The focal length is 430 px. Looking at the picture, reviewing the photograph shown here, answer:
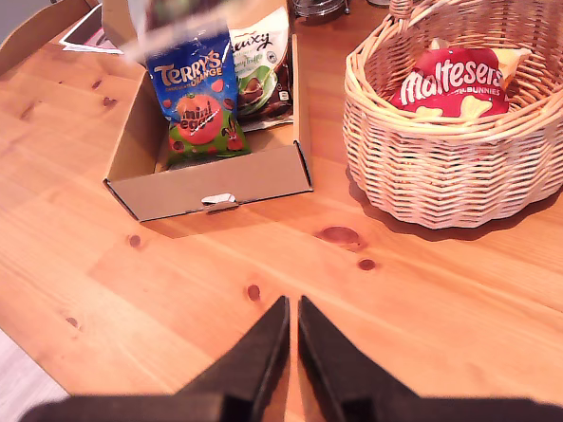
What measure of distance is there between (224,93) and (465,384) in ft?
1.181

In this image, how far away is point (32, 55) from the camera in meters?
0.863

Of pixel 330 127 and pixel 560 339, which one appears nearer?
pixel 560 339

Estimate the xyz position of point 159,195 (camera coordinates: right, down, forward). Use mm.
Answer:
(-122, -15, 435)

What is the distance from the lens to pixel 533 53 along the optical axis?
39.7 centimetres

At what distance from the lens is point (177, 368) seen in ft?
1.150

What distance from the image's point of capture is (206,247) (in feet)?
1.404

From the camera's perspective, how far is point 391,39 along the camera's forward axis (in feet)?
1.201

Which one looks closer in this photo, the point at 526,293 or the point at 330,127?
the point at 526,293

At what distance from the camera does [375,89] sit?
0.396 meters

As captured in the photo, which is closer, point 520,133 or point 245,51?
point 520,133

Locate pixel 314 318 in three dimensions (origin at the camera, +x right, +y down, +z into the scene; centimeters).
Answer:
(0.9, 2.8, 11.2)

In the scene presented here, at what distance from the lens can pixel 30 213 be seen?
0.534 m

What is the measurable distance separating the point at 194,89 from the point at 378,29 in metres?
0.210

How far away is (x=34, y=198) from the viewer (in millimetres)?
551

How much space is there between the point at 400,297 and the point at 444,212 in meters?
0.075

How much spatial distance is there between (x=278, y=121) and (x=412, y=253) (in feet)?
0.783

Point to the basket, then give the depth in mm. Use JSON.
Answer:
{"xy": [451, 170], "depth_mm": 293}
